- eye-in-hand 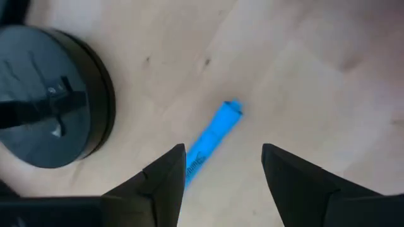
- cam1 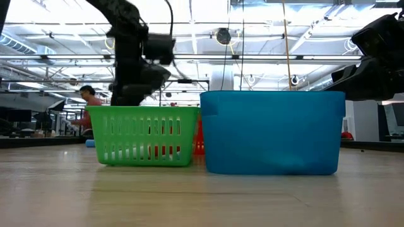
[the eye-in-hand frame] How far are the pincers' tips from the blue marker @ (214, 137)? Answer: 5.0 cm
